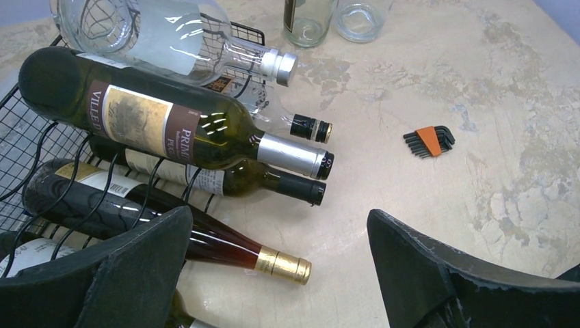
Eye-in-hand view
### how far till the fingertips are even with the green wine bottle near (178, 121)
About 0.113 meters.

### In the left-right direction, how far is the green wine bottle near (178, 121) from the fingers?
0.091 meters to the left.

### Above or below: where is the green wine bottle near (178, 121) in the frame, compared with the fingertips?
Above.

